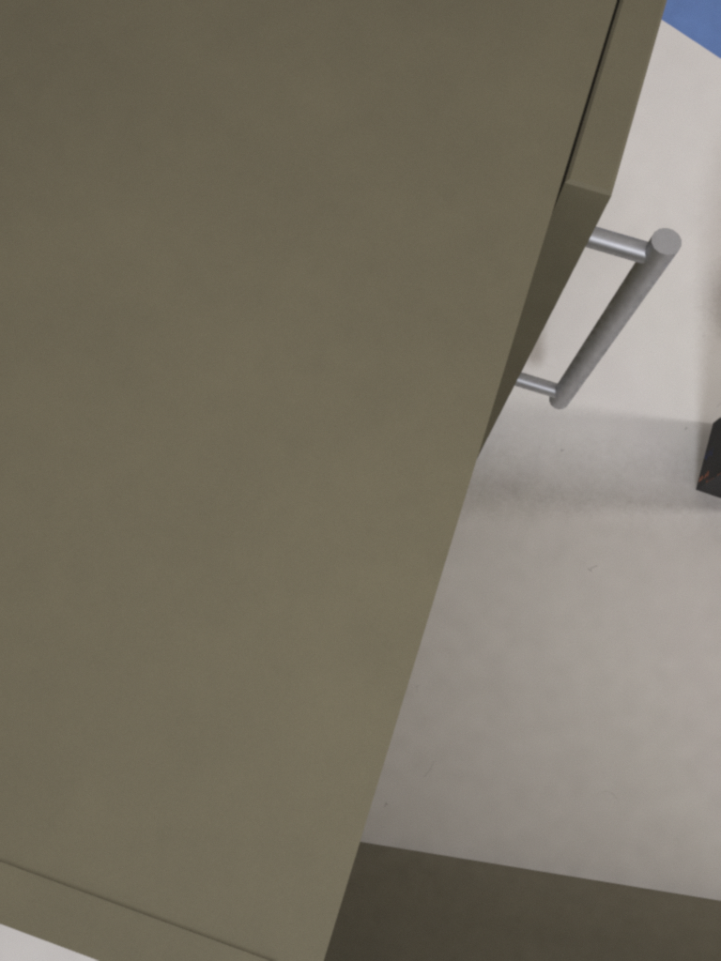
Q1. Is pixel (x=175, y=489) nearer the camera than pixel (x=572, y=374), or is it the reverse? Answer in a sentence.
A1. Pixel (x=175, y=489) sits closer.

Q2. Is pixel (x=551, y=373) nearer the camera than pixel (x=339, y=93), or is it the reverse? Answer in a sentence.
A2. Pixel (x=339, y=93) sits closer.

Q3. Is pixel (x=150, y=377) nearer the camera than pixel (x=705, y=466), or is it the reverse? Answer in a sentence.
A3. Pixel (x=150, y=377) sits closer.

